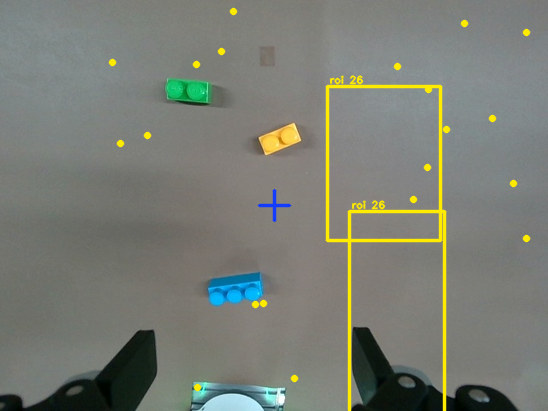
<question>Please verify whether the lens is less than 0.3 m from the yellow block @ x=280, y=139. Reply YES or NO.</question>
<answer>NO</answer>
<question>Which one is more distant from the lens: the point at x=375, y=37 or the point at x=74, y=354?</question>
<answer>point at x=74, y=354</answer>
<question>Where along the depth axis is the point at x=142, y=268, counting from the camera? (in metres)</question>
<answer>0.621</answer>
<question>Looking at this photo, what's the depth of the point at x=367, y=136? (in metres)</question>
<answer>0.571</answer>
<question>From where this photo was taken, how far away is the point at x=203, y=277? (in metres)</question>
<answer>0.631</answer>
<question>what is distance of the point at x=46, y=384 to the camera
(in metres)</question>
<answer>0.680</answer>
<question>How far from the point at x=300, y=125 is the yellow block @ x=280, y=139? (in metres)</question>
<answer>0.058</answer>
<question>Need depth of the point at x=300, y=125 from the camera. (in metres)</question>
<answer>0.563</answer>
